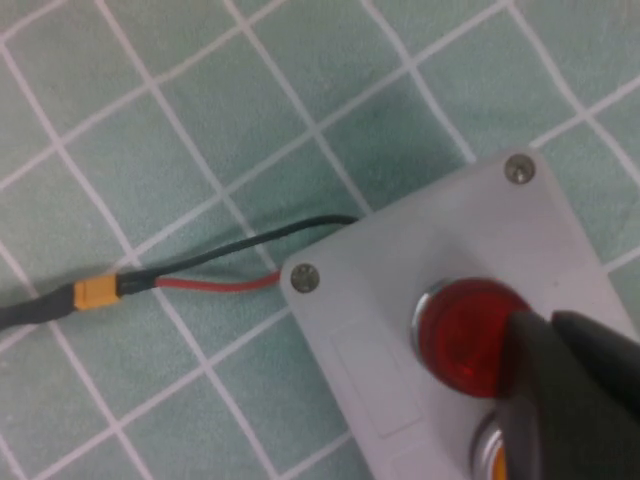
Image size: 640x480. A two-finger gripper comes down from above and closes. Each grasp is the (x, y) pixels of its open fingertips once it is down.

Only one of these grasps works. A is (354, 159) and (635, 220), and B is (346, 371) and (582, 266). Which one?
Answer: B

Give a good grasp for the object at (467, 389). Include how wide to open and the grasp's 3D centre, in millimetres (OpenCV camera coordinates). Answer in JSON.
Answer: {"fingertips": [[370, 286], [542, 361]], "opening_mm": 44, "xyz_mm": [34, 18, 145]}

